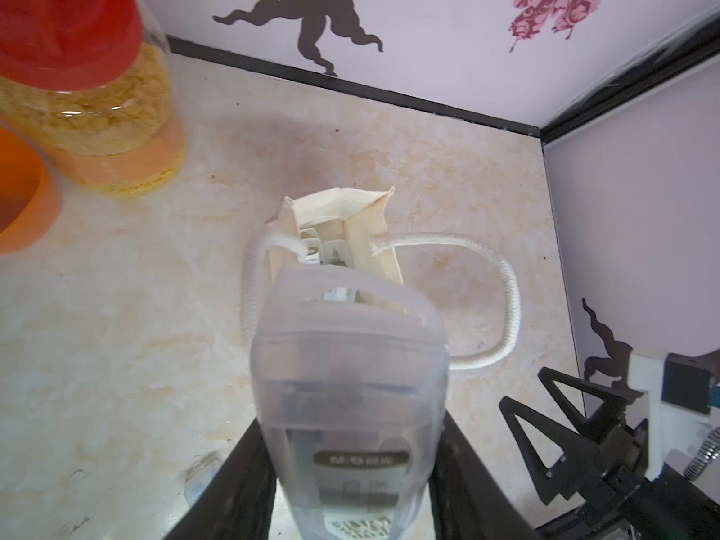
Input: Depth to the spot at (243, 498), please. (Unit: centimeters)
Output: Roughly 6.9 centimeters
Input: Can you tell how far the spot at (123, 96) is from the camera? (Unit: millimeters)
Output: Roughly 227 millimeters
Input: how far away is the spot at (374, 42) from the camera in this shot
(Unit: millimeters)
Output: Roughly 462 millimeters
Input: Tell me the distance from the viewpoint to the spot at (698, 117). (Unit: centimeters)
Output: Roughly 54.9 centimeters
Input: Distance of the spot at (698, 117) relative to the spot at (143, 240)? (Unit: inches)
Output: Roughly 35.4 inches
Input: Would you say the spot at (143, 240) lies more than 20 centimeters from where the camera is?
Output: Yes
